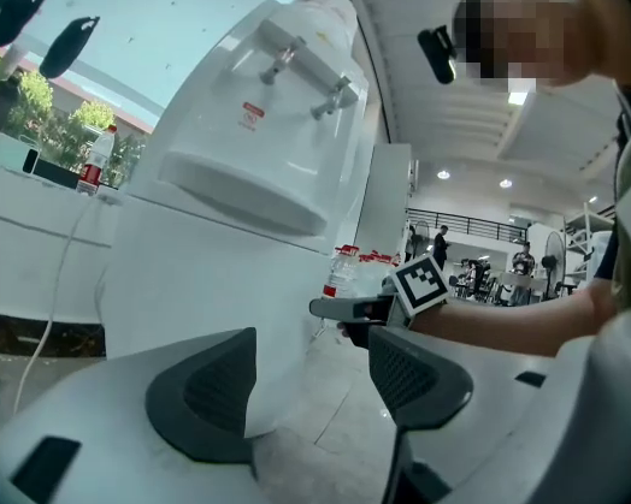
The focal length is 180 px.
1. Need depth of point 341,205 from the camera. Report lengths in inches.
12 inches
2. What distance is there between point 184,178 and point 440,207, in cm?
690 centimeters
